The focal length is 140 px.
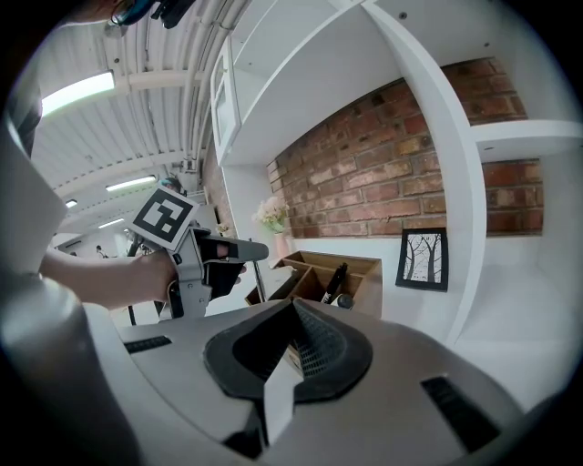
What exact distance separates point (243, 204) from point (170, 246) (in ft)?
1.805

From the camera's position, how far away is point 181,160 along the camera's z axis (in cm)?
230.5

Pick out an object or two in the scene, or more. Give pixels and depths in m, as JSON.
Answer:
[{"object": "slim rod", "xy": [260, 284], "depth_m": 0.218}, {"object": "black pen", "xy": [334, 284], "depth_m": 0.173}]

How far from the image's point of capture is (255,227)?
66.2 centimetres

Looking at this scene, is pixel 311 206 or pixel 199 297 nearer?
pixel 199 297

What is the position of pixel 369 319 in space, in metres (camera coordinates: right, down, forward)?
(0.046, 0.053, 0.069)

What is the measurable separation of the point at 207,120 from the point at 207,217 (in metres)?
1.584

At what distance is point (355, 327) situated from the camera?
63mm

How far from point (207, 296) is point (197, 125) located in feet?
7.845

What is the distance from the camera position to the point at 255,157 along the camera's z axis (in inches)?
22.95

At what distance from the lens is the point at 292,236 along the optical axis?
2.674 ft

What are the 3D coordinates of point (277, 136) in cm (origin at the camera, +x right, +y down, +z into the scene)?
(-5.8, -35.7, 45.0)

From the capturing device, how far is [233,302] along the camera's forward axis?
36.3 centimetres

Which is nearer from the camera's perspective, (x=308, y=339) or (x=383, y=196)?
(x=308, y=339)

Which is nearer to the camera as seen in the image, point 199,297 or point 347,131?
point 199,297

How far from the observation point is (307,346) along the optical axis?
80 mm

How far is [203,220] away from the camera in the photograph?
7.286 ft

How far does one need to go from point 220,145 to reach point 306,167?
0.386 metres
